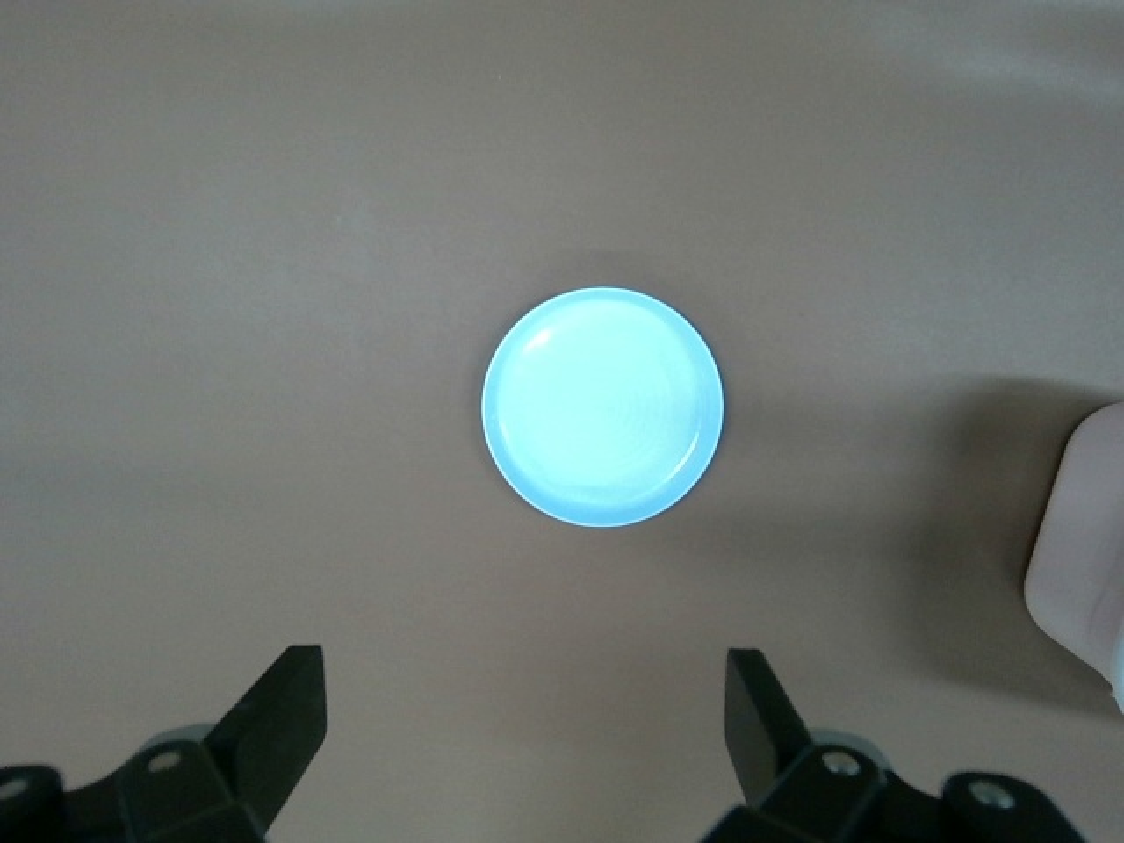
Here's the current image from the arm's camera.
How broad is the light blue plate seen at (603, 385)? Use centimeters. Approx. 18.6 cm
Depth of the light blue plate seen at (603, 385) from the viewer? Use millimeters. Approx. 536 mm
